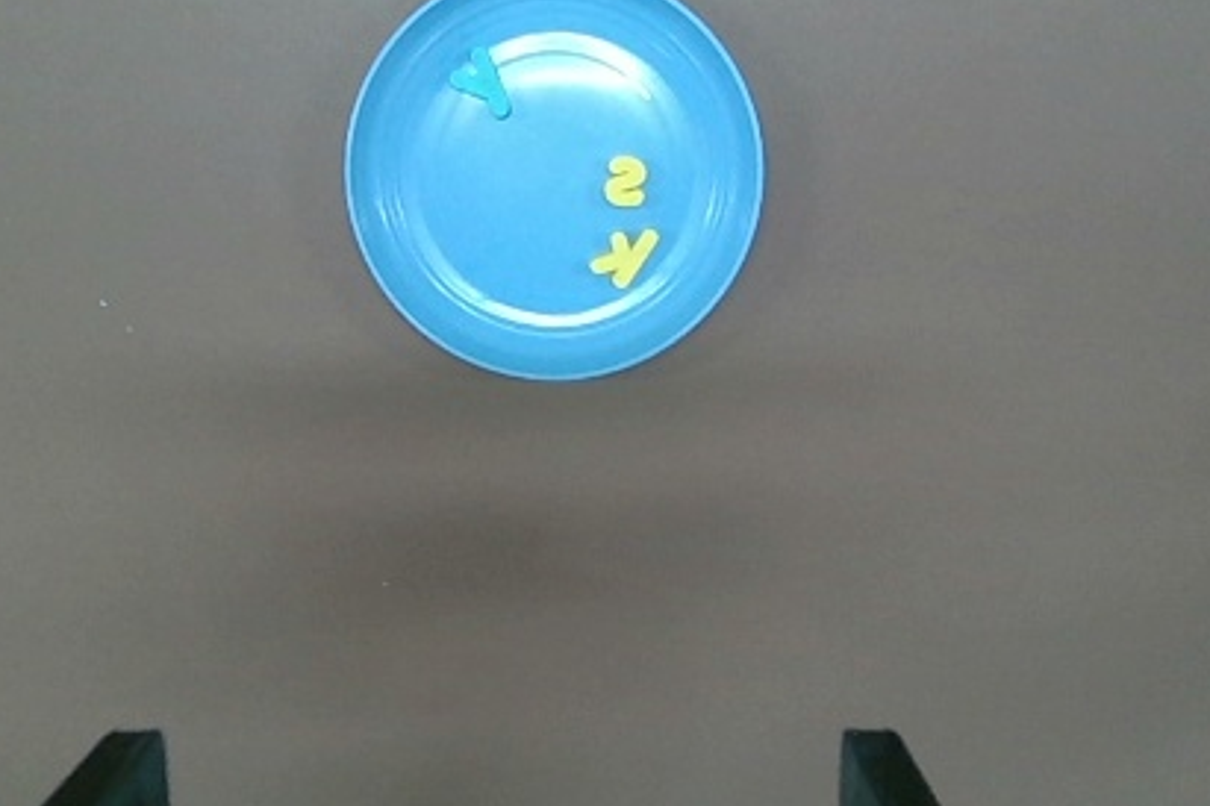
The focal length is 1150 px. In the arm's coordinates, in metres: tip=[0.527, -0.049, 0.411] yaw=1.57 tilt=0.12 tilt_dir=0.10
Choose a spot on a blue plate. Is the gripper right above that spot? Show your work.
Blue plate: at (554, 133)
Going straight down, the gripper lands at: (548, 277)
Error right in the image ~ 0.005 m
Error up in the image ~ 0.070 m
Image right, in the arm's axes = (cos(yaw), sin(yaw)) = (cos(1.57), sin(1.57)) = (0.001, 1.000)
Image up, in the arm's axes = (-sin(yaw), cos(yaw)) = (-1.000, 0.001)
Move = error right * image right + error up * image up = 0.005 * (0.001, 1.000) + 0.070 * (-1.000, 0.001) = (-0.070, 0.005) m
Target = tip + move = (0.527, -0.049) + (-0.070, 0.005) = (0.457, -0.044) m
Distance to move = sqrt((-0.070)**2 + 0.005**2) = 0.070 m
Lined up (within 0.02 m)? 0.070 >= 0.02, so no
